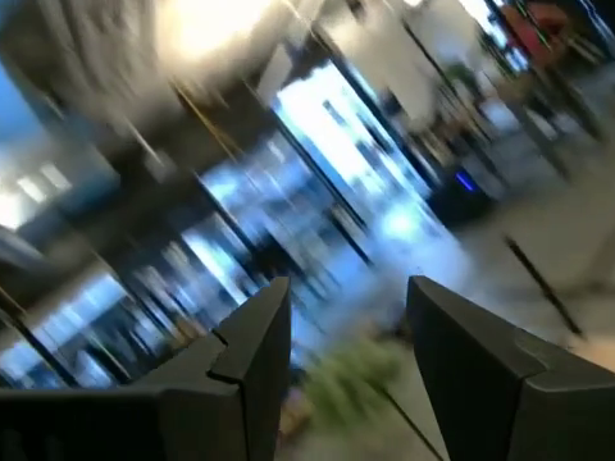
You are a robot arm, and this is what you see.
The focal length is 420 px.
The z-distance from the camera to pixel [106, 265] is 11.5 feet.
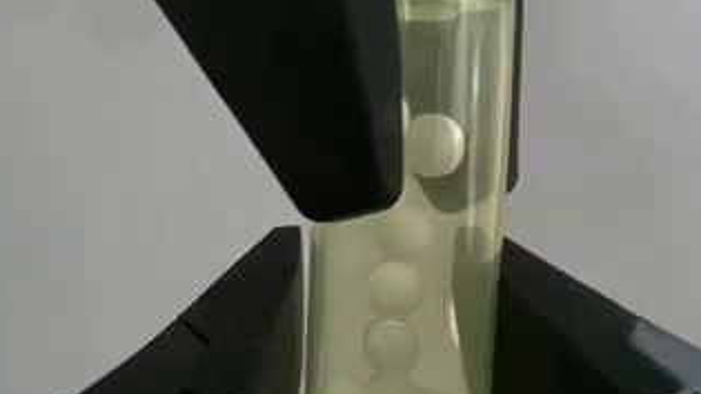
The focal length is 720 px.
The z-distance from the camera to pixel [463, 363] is 0.3 feet.
